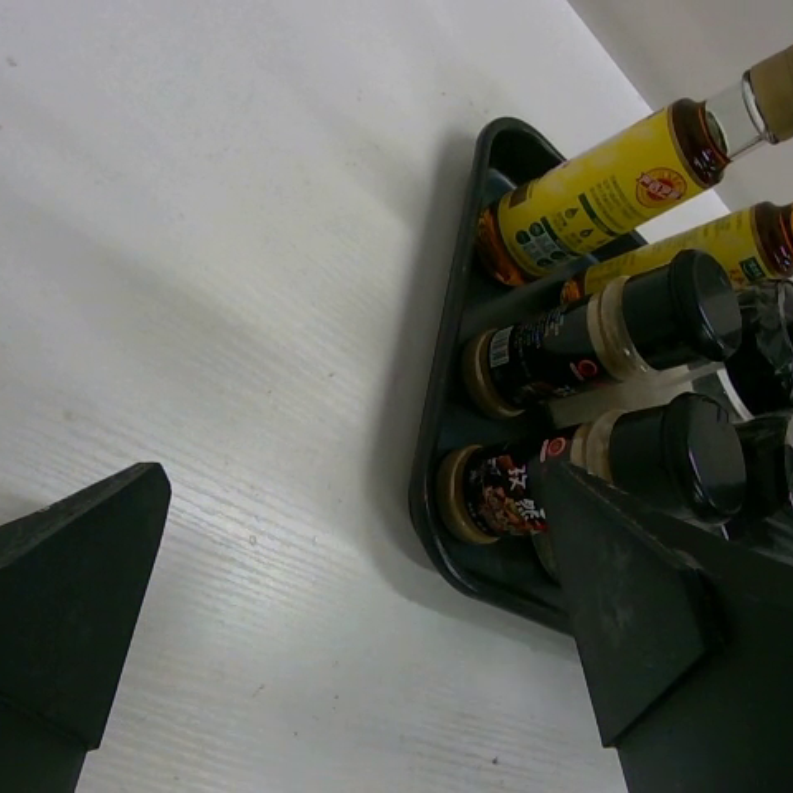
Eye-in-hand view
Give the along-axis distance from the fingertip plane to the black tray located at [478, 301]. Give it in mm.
153
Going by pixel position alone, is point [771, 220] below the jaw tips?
no
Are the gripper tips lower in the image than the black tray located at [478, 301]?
yes
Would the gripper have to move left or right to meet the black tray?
right
